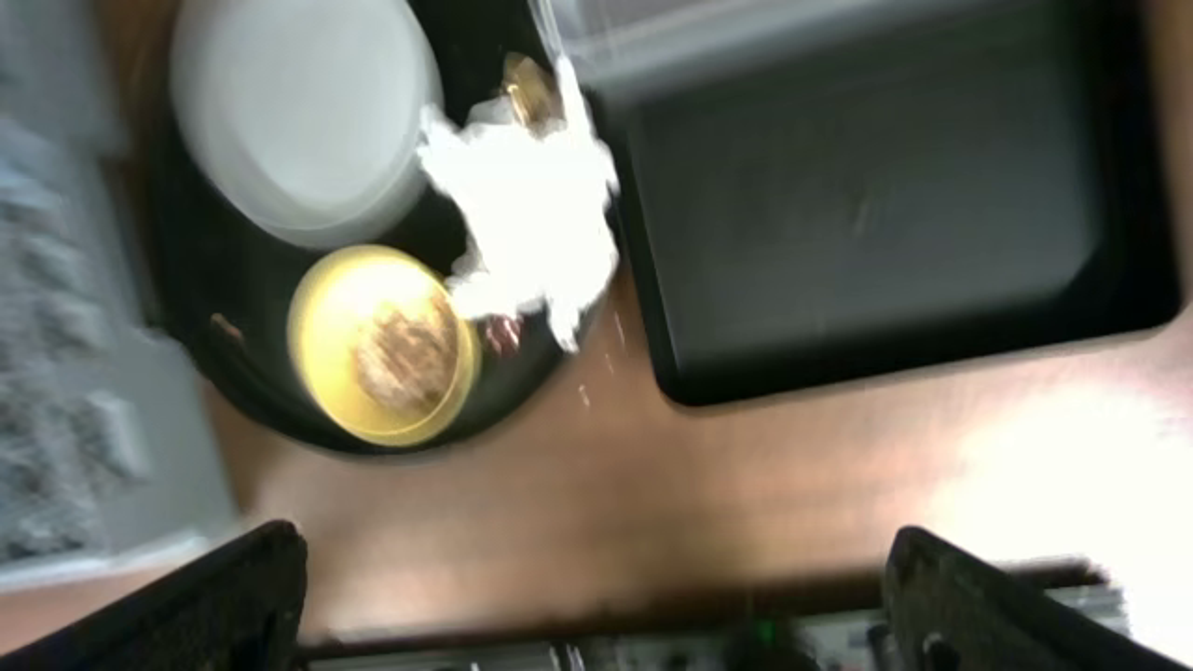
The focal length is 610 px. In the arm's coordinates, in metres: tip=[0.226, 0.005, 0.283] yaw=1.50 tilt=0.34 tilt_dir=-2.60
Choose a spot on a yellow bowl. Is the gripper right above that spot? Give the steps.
Yellow bowl: pixel (362, 278)
Where the gripper would land: (687, 319)
Gap right in the picture: about -0.207 m
Gap up in the picture: about 0.024 m
Picture right, in the arm's axes = (cos(yaw), sin(yaw)) = (cos(1.50), sin(1.50)) = (0.071, 0.997)
Picture up, in the arm's axes = (-sin(yaw), cos(yaw)) = (-0.997, 0.071)
Move = gap right * picture right + gap up * picture up = -0.207 * (0.071, 0.997) + 0.024 * (-0.997, 0.071) = (-0.039, -0.205) m
Goal = tip + move = (0.226, 0.005) + (-0.039, -0.205) = (0.187, -0.200) m
Distance to move = sqrt((-0.039)^2 + (-0.205)^2) = 0.209 m
Lined up (within 0.02 m)? 0.209 >= 0.02, so no
